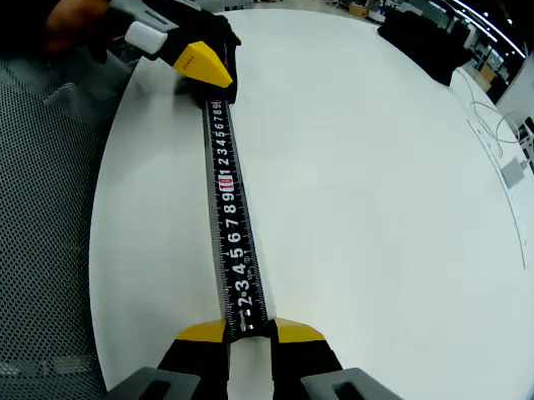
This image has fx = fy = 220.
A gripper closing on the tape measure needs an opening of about 0.023 m.
